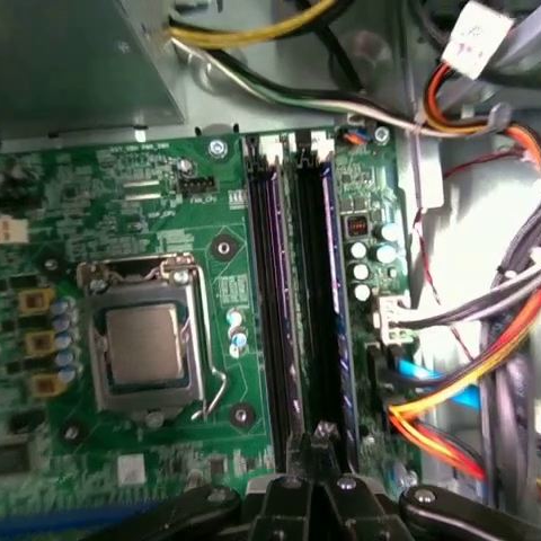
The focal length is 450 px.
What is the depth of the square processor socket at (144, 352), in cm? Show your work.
Physical size ≈ 3.3 cm
Edges: (139, 307), (149, 384)
Apparent size = √((149 - 139)² + (384 - 307)²) = 78 px
Depth = focal length · physical size / apparent size = 450 · 3.3 / 78 = 19.0 cm
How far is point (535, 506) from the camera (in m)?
0.138
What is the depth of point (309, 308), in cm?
19.2
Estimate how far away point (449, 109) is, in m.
0.178
